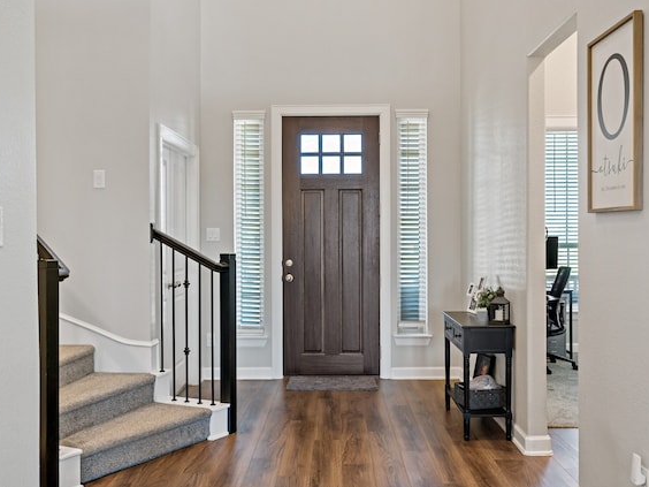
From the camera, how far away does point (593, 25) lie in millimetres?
2730

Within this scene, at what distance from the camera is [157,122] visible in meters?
4.28

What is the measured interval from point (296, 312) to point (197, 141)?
170 cm

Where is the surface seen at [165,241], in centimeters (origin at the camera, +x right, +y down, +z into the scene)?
(-101, -1, 409)

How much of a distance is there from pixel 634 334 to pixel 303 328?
11.5 feet

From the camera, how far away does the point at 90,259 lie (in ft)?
13.6

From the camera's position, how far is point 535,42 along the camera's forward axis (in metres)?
3.44

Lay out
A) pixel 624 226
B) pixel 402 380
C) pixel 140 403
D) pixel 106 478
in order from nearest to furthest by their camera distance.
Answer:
pixel 624 226, pixel 106 478, pixel 140 403, pixel 402 380

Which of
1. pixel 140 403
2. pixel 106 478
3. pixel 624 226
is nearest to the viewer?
pixel 624 226

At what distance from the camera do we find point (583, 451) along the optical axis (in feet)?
9.51

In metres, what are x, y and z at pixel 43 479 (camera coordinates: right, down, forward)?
(-1.18, 0.99, 2.71)

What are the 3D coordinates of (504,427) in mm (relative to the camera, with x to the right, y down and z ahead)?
(1136, 1161, 4041)

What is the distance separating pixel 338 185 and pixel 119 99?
2086 mm

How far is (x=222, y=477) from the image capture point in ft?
10.7

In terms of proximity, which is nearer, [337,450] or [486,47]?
[337,450]

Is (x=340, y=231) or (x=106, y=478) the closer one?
(x=106, y=478)

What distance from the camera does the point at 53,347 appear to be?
2712 millimetres

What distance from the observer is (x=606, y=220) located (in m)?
2.60

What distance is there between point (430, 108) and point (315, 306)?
1.98 meters

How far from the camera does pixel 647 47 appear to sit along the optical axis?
2261mm

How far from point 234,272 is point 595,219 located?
7.41 feet

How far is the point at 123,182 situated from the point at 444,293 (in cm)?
286

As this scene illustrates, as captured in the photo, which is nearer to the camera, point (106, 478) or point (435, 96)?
point (106, 478)
